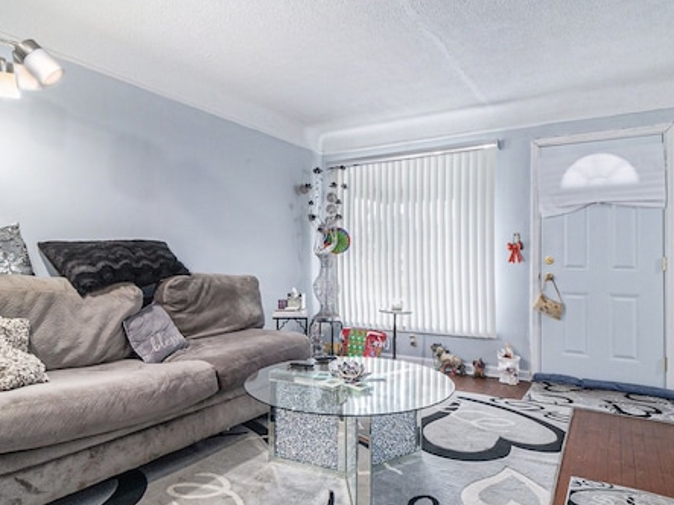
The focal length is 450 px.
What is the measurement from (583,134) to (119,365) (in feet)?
13.4

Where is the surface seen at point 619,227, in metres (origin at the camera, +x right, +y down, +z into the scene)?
(2.43, -0.21, 3.87)

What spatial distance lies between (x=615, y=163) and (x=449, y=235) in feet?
5.12

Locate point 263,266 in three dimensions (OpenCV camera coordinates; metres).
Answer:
(-0.73, 0.15, 4.57)

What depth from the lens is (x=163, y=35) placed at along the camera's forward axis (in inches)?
120

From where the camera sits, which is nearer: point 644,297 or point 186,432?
point 186,432

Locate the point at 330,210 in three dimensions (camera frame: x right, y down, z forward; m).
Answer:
(-0.06, -0.47, 5.07)

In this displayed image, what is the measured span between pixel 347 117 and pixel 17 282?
3375mm

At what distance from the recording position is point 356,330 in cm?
482

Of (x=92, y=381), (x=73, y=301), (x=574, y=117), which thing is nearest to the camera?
(x=92, y=381)

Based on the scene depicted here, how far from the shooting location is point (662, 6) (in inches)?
102

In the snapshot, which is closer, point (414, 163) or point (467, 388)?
point (467, 388)

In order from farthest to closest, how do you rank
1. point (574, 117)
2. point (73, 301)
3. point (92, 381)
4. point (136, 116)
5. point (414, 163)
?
point (414, 163) > point (574, 117) > point (136, 116) > point (73, 301) > point (92, 381)

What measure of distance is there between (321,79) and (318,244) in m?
1.93

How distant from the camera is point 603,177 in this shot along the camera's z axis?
393 centimetres

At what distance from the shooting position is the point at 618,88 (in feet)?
12.6

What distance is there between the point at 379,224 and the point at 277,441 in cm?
300

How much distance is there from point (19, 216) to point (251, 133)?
221cm

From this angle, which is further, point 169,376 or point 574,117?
point 574,117

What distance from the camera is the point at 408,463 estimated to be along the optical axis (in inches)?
95.2

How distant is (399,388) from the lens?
7.67 feet

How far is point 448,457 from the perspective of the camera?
2493 millimetres

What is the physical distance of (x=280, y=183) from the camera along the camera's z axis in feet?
15.7
